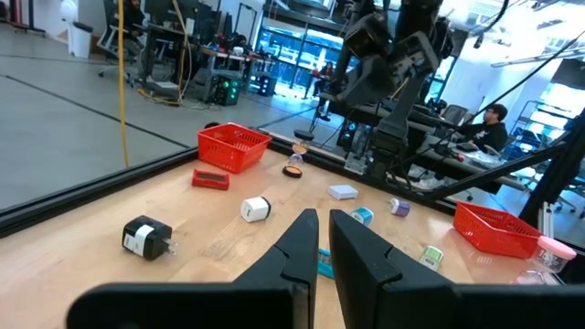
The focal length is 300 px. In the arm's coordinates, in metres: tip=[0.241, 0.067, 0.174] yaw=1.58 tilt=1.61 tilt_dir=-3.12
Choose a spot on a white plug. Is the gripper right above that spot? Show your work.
White plug: at (254, 210)
Going straight down, the gripper lands: below the picture
Offset right in the picture ≈ -0.033 m
Offset up in the picture ≈ 0.293 m
Picture right, in the arm's axes = (cos(yaw), sin(yaw)) = (cos(1.58), sin(1.58)) = (-0.009, 1.000)
Picture up, in the arm's axes = (-sin(yaw), cos(yaw)) = (-1.000, -0.009)
Move = offset right · picture right + offset up · picture up = -0.033 · (-0.009, 1.000) + 0.293 · (-1.000, -0.009) = (-0.293, -0.036) m
Target = tip + move = (0.241, 0.067) + (-0.293, -0.036) = (-0.052, 0.031) m
Length of the move = √((-0.293)² + (-0.036)²) = 0.295 m
Lined up (within 0.02 m)? 0.295 ≥ 0.02, so no
